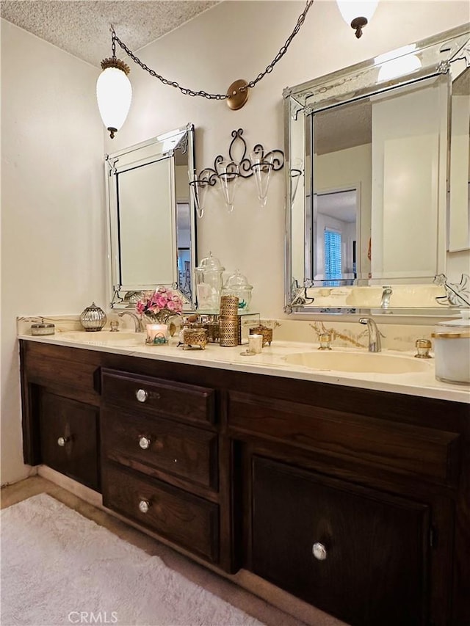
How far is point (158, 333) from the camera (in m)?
1.584
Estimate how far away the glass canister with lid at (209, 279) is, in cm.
181.0
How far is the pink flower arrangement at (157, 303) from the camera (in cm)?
167.5
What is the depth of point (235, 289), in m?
1.721
